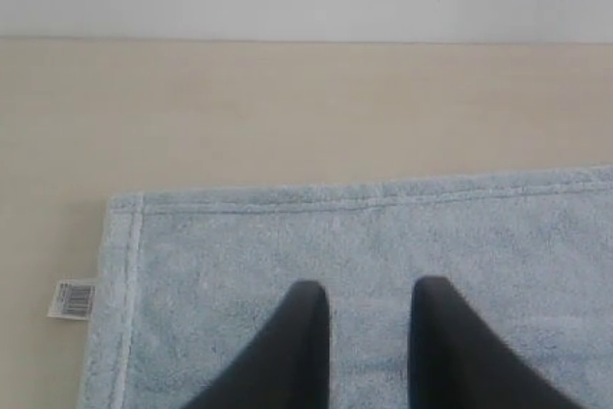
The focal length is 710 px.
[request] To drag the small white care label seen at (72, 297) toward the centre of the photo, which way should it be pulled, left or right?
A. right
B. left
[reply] A. right
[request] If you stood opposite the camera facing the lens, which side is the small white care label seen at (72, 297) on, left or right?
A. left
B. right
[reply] B. right
